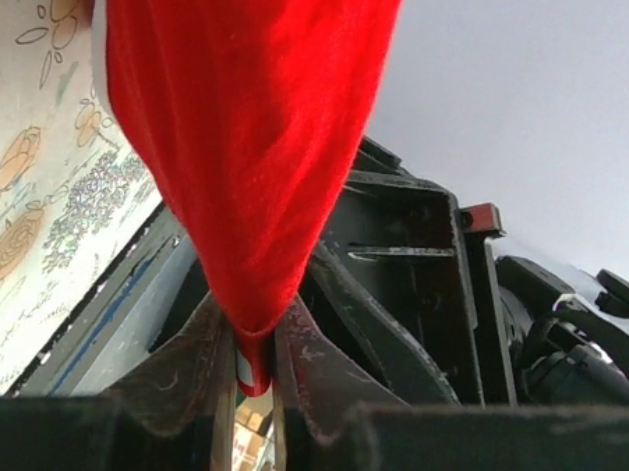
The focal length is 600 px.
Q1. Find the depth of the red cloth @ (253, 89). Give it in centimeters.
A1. 9.7 cm

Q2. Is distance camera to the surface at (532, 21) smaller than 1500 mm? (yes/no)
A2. yes

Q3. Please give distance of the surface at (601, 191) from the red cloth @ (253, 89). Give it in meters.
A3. 0.807 m

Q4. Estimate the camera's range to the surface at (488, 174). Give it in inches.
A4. 33.3 in

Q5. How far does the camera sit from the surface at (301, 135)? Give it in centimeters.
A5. 10.4 cm

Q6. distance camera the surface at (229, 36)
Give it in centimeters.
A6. 9.3 cm

